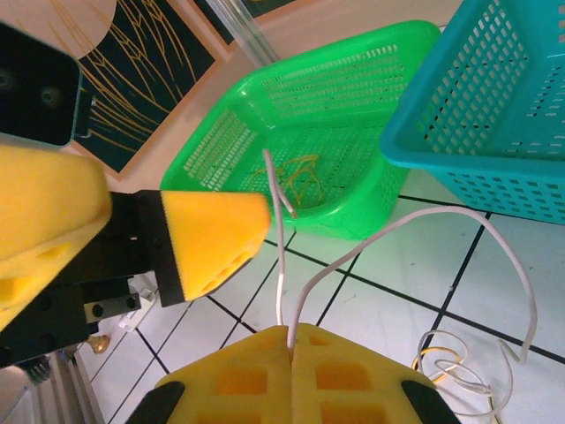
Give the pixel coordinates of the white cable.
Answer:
[281, 283]

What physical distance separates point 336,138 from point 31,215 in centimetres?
45.4

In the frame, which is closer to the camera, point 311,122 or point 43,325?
point 43,325

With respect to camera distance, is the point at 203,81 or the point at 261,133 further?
the point at 203,81

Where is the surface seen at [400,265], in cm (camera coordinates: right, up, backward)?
(11.0, -4.6, -32.4)

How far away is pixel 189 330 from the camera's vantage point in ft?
1.459

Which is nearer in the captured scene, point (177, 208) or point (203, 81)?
point (177, 208)

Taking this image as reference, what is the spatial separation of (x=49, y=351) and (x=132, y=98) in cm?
60.9

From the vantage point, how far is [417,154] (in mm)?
245

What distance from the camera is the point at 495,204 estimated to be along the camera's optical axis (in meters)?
0.275

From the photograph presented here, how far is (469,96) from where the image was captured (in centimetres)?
31.5

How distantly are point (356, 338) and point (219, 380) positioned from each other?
0.263m

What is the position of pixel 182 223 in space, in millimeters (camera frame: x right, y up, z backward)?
(-49, -4, -169)

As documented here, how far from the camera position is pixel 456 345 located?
0.847 feet

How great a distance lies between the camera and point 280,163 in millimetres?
535

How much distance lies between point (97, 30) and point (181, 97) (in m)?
0.175

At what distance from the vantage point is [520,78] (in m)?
0.345

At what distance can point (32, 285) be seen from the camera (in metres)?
0.075
